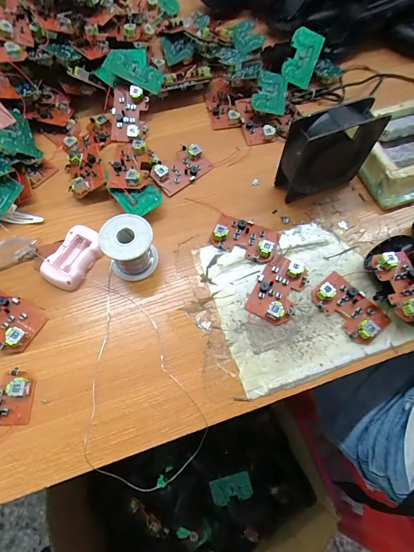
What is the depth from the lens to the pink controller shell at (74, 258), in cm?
42.1
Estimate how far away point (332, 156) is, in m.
0.417
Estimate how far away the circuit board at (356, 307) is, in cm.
39.9
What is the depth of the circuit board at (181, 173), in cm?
48.9
